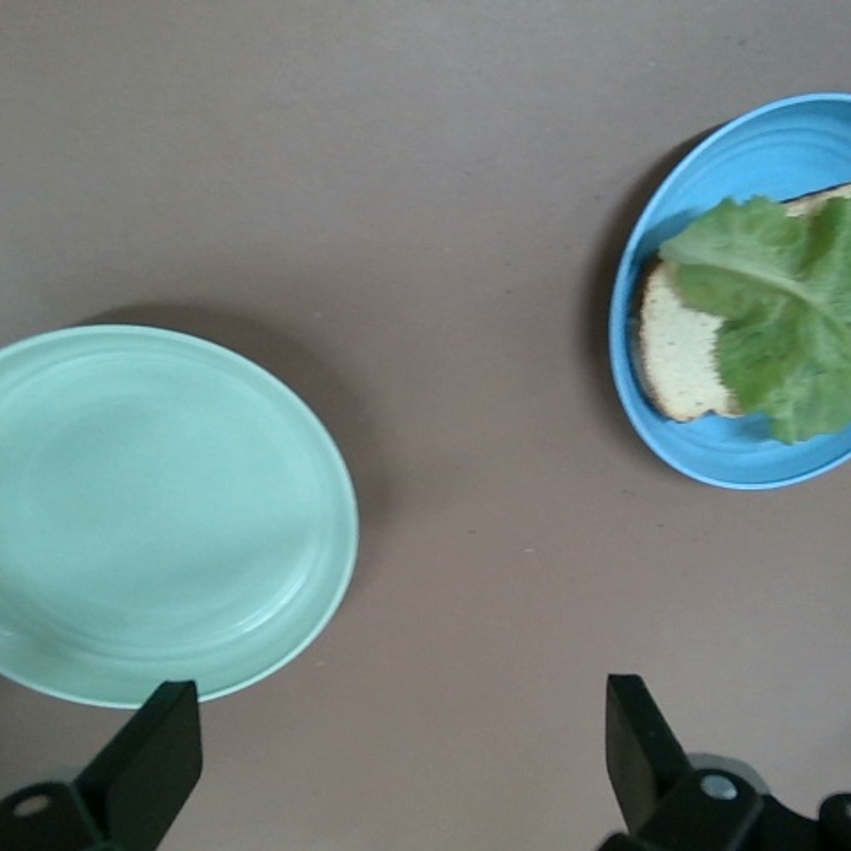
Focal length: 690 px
Q1. Taking the leaf as zero, is the gripper's sideways error toward the camera's right or left?
A1. left

Q2. Hooking the leaf and towing it rightward across the picture would take it which way, toward the centre or away from the centre?
A2. away from the centre

Q3. If the image were flipped top to bottom before planning, on which side, right or left, would the blue plate @ (796,146) appear?
A3. right

